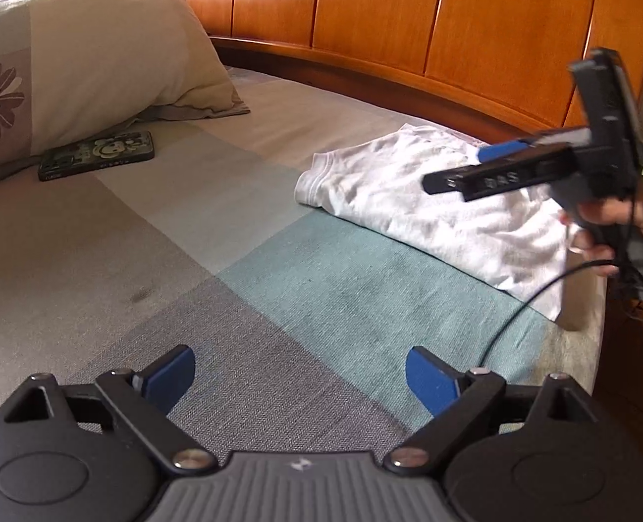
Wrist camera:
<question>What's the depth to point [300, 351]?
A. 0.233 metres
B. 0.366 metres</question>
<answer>A. 0.233 metres</answer>
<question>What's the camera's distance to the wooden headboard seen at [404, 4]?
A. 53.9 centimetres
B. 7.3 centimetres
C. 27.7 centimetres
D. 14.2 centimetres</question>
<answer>A. 53.9 centimetres</answer>
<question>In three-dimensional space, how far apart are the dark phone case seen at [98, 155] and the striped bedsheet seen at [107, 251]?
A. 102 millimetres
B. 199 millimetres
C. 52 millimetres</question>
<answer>B. 199 millimetres</answer>
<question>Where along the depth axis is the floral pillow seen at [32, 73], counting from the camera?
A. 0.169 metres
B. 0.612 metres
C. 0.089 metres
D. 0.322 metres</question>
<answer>D. 0.322 metres</answer>
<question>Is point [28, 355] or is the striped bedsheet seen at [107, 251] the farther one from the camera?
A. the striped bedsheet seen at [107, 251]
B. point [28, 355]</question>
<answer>A. the striped bedsheet seen at [107, 251]</answer>
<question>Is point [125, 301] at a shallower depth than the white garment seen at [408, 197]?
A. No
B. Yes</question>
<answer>B. Yes</answer>
